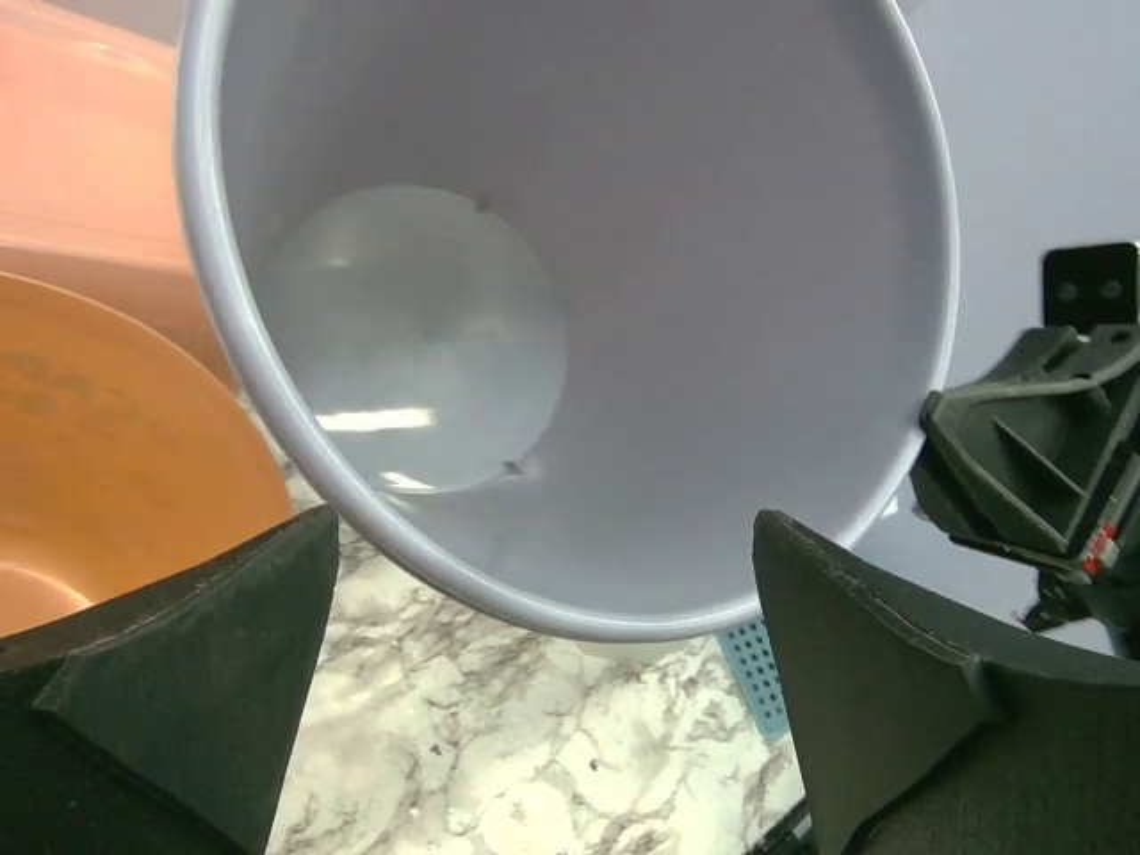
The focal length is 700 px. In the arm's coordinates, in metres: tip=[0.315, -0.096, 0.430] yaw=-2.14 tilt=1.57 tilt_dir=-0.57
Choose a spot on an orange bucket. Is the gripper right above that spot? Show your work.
Orange bucket: at (136, 471)
Going straight down, the gripper lands at: (158, 834)
Error right in the image ≈ -0.089 m
Error up in the image ≈ 0.137 m
Image right, in the arm's axes = (cos(yaw), sin(yaw)) = (cos(-2.14), sin(-2.14)) = (-0.539, -0.842)
Image up, in the arm's axes = (-sin(yaw), cos(yaw)) = (0.842, -0.539)
Move = error right * image right + error up * image up = -0.089 * (-0.539, -0.842) + 0.137 * (0.842, -0.539) = (0.163, 0.001) m
Goal = tip + move = (0.315, -0.096) + (0.163, 0.001) = (0.478, -0.095) m
Distance to move = sqrt(0.163^2 + 0.001^2) = 0.163 m
Lined up (within 0.02 m)? 0.163 >= 0.02, so no
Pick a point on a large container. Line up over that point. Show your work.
Large container: at (579, 284)
Going straight down, the gripper lands at: (158, 834)
Error right in the image ≈ 0.041 m
Error up in the image ≈ 0.160 m
Image right, in the arm's axes = (cos(yaw), sin(yaw)) = (cos(-2.14), sin(-2.14)) = (-0.539, -0.842)
Image up, in the arm's axes = (-sin(yaw), cos(yaw)) = (0.842, -0.539)
Move = error right * image right + error up * image up = 0.041 * (-0.539, -0.842) + 0.160 * (0.842, -0.539) = (0.113, -0.121) m
Goal = tip + move = (0.315, -0.096) + (0.113, -0.121) = (0.428, -0.217) m
Distance to move = sqrt(0.113^2 + (-0.121)^2) = 0.166 m
Lined up already (within 0.02 m)? 0.166 >= 0.02, so no
